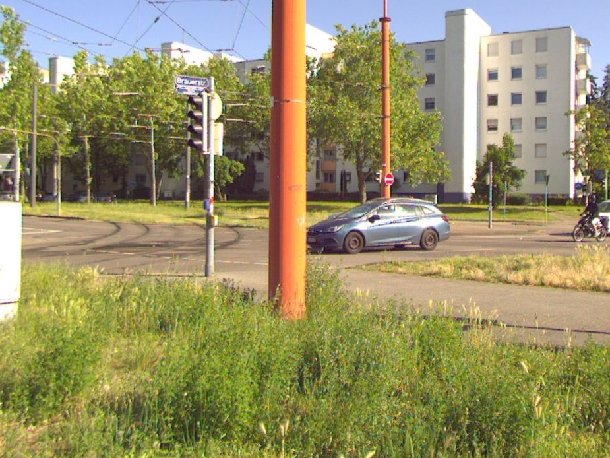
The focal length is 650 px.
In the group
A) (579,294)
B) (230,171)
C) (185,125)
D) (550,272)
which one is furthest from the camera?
(230,171)

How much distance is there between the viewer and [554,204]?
58705mm

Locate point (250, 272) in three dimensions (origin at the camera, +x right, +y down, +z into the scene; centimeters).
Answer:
(-109, 81, 1310)

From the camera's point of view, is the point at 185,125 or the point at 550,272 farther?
the point at 185,125

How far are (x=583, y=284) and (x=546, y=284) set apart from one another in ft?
2.00

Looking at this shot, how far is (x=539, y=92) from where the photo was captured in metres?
72.6

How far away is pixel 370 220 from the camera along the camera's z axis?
61.9 ft

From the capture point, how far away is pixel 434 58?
74.8 meters

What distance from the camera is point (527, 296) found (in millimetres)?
9625

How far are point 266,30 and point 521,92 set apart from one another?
2688 inches

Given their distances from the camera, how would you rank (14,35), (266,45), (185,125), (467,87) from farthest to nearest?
(467,87) > (14,35) > (185,125) > (266,45)

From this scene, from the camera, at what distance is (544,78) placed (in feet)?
226

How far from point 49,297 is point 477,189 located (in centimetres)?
5586

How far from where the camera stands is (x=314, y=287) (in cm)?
680

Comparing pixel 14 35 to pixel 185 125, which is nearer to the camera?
pixel 185 125

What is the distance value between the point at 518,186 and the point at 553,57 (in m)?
13.9

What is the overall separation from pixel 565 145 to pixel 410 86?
50.1 feet

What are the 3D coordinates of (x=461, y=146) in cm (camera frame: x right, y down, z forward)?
(1697, -860, 6958)

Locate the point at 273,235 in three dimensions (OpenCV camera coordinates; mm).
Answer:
(-363, 69, 7595)

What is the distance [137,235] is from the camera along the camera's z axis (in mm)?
25565

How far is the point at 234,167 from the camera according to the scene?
76.3 metres

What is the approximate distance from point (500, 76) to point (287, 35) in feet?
226
